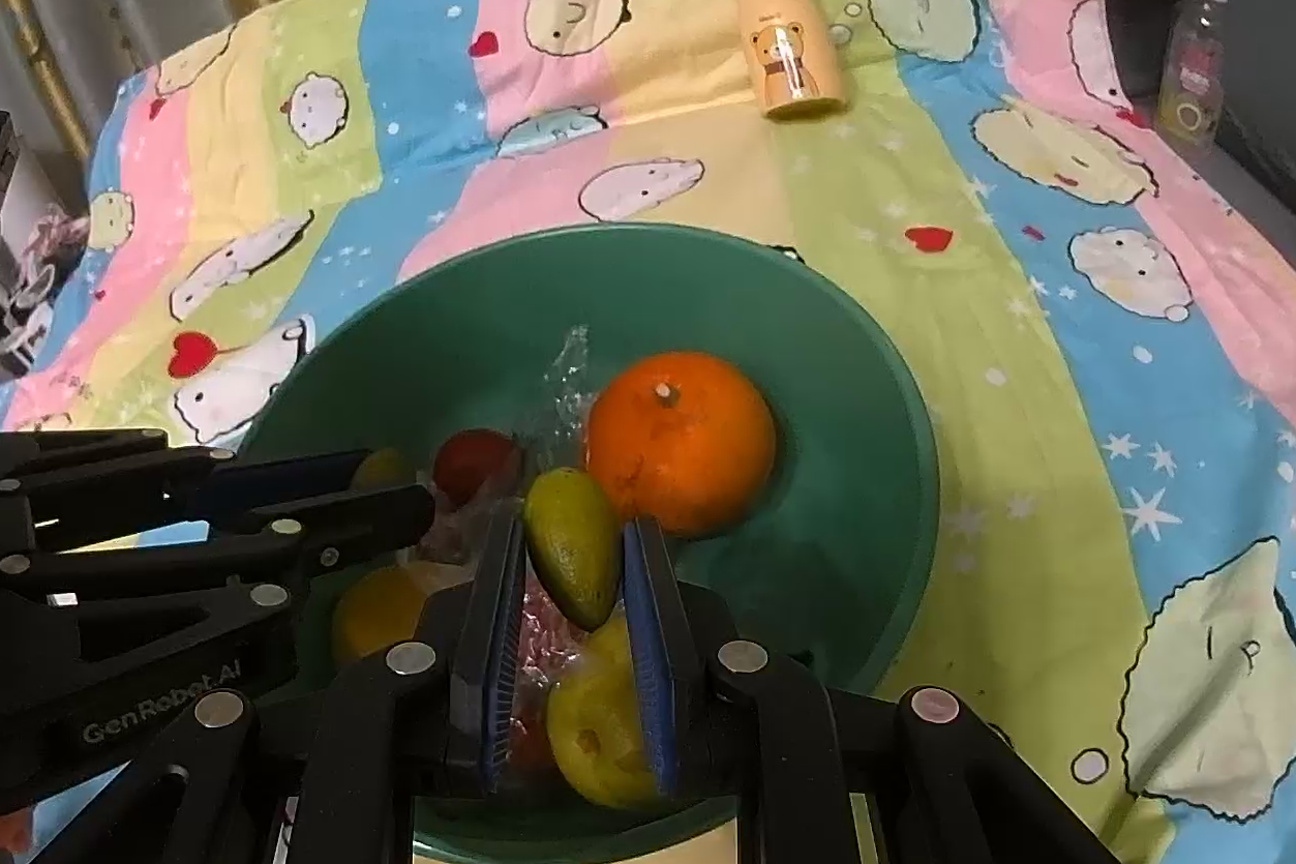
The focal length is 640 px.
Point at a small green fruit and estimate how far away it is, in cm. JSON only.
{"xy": [573, 559], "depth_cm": 11.1}
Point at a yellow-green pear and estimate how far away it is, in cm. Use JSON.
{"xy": [593, 718], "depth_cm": 13.5}
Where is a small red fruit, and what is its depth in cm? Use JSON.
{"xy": [472, 455], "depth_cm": 24.0}
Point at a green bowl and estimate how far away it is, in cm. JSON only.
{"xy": [875, 388], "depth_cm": 16.2}
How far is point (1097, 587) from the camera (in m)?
0.153
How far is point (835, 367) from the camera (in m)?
0.182
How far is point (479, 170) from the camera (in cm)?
51.3
